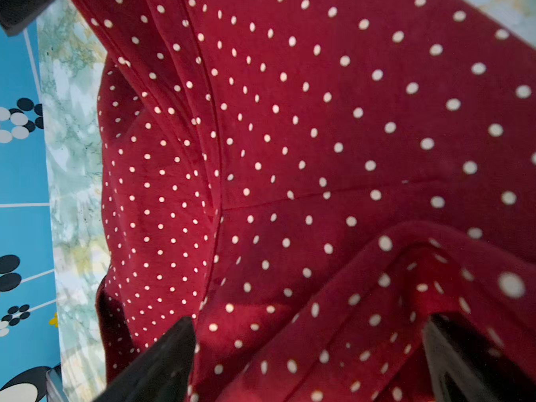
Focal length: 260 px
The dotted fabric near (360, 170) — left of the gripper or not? No
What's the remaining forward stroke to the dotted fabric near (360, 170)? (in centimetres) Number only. 3.9
